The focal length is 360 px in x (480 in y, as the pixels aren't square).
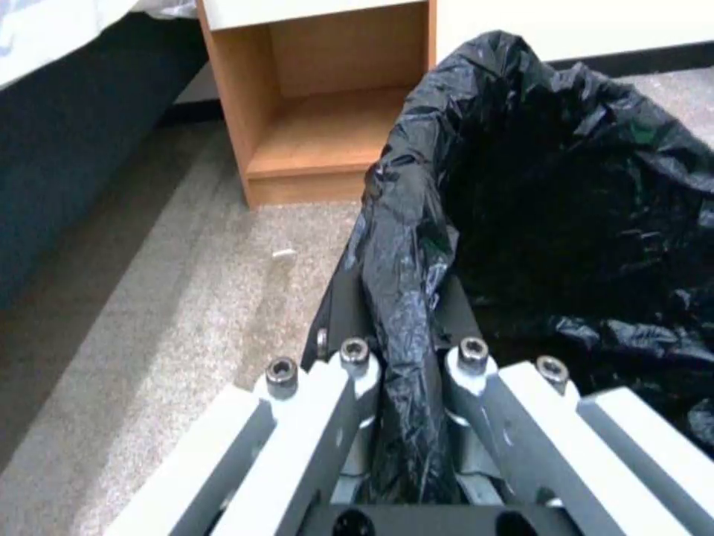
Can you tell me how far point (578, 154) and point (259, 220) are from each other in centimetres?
66.2

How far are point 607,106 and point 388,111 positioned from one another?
2.359 feet

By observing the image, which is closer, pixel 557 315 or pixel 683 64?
pixel 557 315

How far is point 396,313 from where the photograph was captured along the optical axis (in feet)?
0.321

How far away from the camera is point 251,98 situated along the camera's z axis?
77.8 cm

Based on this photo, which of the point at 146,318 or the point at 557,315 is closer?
the point at 557,315

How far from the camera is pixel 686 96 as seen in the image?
88.2 centimetres

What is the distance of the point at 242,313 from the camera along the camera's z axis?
0.606 meters

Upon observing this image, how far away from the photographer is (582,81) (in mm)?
164

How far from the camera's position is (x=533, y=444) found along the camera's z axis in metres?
0.069

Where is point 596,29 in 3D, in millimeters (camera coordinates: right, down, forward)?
(614, -447, 900)

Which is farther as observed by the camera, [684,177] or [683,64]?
[683,64]

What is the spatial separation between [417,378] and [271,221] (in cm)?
69.6

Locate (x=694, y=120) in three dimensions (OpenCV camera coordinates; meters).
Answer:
(0.782, -0.248, 0.817)

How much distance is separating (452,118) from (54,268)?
87.2 cm

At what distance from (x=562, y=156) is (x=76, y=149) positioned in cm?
54.7

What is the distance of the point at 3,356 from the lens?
597 millimetres

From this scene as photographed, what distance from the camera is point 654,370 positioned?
8.17 inches

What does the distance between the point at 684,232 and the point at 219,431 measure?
0.760 feet

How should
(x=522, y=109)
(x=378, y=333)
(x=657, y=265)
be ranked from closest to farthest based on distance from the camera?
(x=378, y=333), (x=522, y=109), (x=657, y=265)

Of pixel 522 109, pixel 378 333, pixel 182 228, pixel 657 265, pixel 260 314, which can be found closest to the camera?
pixel 378 333

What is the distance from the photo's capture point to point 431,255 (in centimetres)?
11.4

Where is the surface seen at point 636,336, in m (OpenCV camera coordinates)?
(0.167, 0.032, 0.210)
